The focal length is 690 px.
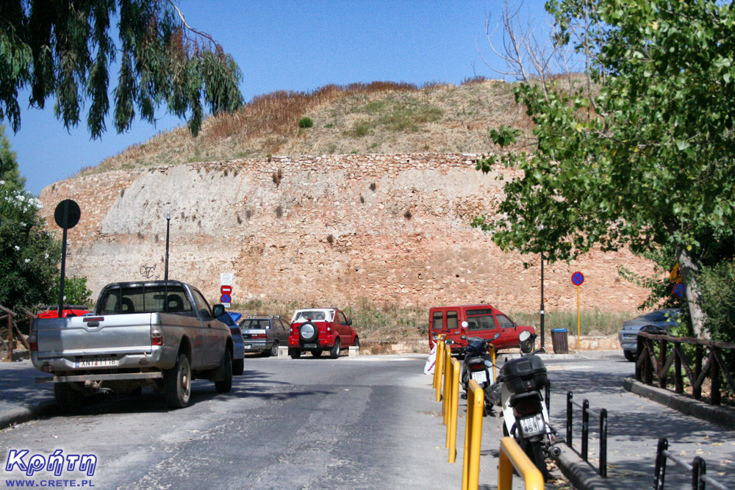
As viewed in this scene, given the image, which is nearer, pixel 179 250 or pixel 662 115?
pixel 662 115

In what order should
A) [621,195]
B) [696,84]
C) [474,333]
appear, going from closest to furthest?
[696,84] → [621,195] → [474,333]

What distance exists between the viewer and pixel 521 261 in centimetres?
3972

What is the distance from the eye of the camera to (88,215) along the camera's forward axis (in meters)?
46.2

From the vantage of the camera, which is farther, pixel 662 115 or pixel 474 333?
pixel 474 333

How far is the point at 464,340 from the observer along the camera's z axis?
12664mm

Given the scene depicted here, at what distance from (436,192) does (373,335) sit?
10945 mm

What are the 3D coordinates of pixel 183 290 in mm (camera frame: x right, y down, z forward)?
(-3192, 790, 12031)

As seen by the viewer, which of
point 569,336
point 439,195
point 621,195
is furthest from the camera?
point 439,195

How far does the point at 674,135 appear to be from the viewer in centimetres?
797

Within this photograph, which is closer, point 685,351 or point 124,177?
point 685,351

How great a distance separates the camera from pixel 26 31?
1101 centimetres

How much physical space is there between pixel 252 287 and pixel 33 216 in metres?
17.7

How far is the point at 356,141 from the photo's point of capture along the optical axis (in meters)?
48.4

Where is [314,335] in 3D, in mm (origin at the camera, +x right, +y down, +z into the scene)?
(-1896, 3262, 25047)

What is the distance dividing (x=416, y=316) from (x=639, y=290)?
13.0 meters

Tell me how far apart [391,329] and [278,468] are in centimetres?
2826

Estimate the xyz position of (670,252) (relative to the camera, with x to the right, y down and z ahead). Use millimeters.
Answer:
(7958, 193, 18219)

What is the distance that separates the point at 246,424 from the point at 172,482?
319 cm

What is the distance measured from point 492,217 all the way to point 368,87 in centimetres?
2391

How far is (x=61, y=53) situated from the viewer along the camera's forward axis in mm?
11578

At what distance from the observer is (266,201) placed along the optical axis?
139 ft

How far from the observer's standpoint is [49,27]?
1148 cm
